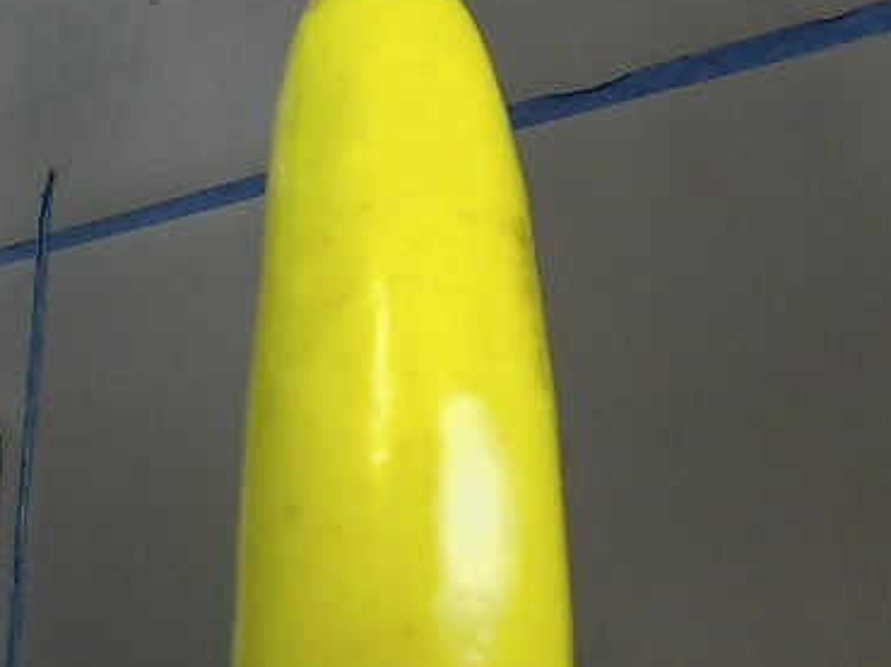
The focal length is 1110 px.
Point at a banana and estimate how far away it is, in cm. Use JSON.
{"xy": [405, 620], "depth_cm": 11.6}
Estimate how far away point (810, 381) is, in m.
0.310
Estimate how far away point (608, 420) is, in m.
0.347
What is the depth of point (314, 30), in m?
0.177
